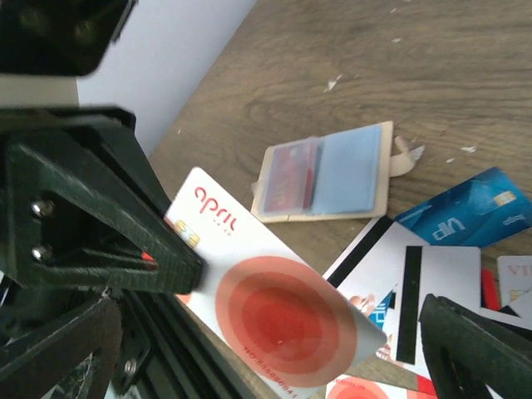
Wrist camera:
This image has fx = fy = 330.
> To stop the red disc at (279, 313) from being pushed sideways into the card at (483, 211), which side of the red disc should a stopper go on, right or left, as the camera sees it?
right
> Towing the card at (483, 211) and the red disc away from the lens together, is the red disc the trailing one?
yes
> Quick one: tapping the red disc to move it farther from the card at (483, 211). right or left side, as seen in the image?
right
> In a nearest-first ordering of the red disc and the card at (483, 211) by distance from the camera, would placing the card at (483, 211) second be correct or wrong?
correct
